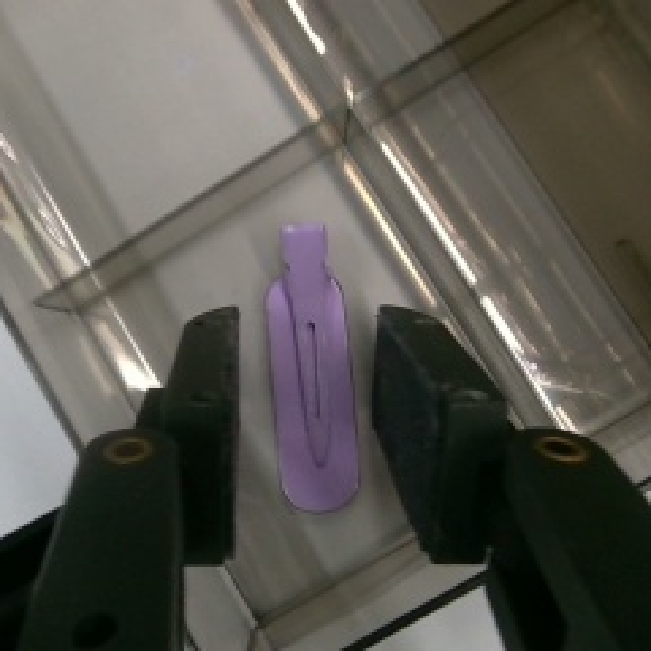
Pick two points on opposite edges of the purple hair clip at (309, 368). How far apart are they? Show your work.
Real size ~ 1.2 cm
Edges: (273, 371), (349, 366)
Apparent size = sqrt((349 - 273)**2 + (371 - 366)**2) = 76 px
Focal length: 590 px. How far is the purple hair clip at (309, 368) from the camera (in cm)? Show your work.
Distance from the camera = focal length * real size / apparent size = 590 * 1.2 / 76 = 9.3 cm
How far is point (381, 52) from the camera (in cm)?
11.7
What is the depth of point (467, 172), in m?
0.115
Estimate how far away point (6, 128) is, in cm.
12.1
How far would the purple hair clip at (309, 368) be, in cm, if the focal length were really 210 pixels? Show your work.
Distance from the camera = focal length * real size / apparent size = 210 * 1.2 / 76 = 3.3 cm
